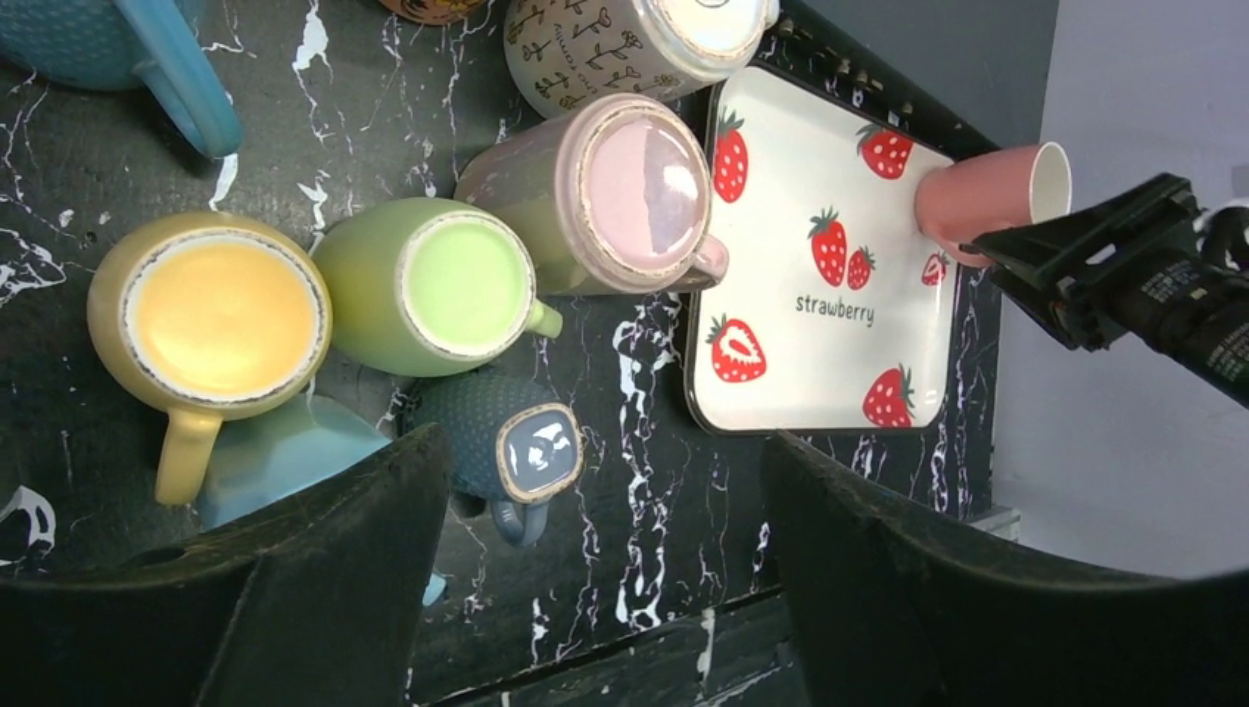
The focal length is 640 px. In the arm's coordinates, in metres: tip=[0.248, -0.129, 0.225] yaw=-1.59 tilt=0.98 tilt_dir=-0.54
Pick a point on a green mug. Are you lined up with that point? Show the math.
Green mug: pixel (444, 287)
Going straight down, the gripper lands at: (392, 378)
Gap right in the picture ~ 0.004 m
Gap up in the picture ~ 0.037 m
Picture right, in the arm's axes = (cos(yaw), sin(yaw)) = (cos(-1.59), sin(-1.59)) = (-0.019, -1.000)
Picture up, in the arm's axes = (-sin(yaw), cos(yaw)) = (1.000, -0.019)
Move = gap right * picture right + gap up * picture up = 0.004 * (-0.019, -1.000) + 0.037 * (1.000, -0.019) = (0.037, -0.005) m
New position = tip + move = (0.248, -0.129) + (0.037, -0.005) = (0.285, -0.134) m
Length of the move = sqrt(0.037**2 + (-0.005)**2) = 0.037 m
Lined up (within 0.02 m)? 0.037 >= 0.02, so no
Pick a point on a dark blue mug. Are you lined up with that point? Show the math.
Dark blue mug: pixel (532, 449)
Going straight down, the gripper lands at: (392, 378)
Gap right in the picture ~ 0.049 m
Gap up in the picture ~ -0.031 m
Picture right, in the arm's axes = (cos(yaw), sin(yaw)) = (cos(-1.59), sin(-1.59)) = (-0.019, -1.000)
Picture up, in the arm's axes = (-sin(yaw), cos(yaw)) = (1.000, -0.019)
Move = gap right * picture right + gap up * picture up = 0.049 * (-0.019, -1.000) + (-0.031) * (1.000, -0.019) = (-0.032, -0.048) m
New position = tip + move = (0.248, -0.129) + (-0.032, -0.048) = (0.216, -0.177) m
Length of the move = sqrt((-0.032)**2 + (-0.048)**2) = 0.058 m
Lined up (within 0.02 m)? 0.058 >= 0.02, so no
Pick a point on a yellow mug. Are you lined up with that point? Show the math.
Yellow mug: pixel (223, 315)
Going straight down, the gripper lands at: (392, 378)
Gap right in the picture ~ -0.067 m
Gap up in the picture ~ 0.027 m
Picture right, in the arm's axes = (cos(yaw), sin(yaw)) = (cos(-1.59), sin(-1.59)) = (-0.019, -1.000)
Picture up, in the arm's axes = (-sin(yaw), cos(yaw)) = (1.000, -0.019)
Move = gap right * picture right + gap up * picture up = -0.067 * (-0.019, -1.000) + 0.027 * (1.000, -0.019) = (0.028, 0.066) m
New position = tip + move = (0.248, -0.129) + (0.028, 0.066) = (0.276, -0.063) m
Length of the move = sqrt(0.028**2 + 0.066**2) = 0.072 m
Lined up (within 0.02 m)? 0.072 >= 0.02, so no
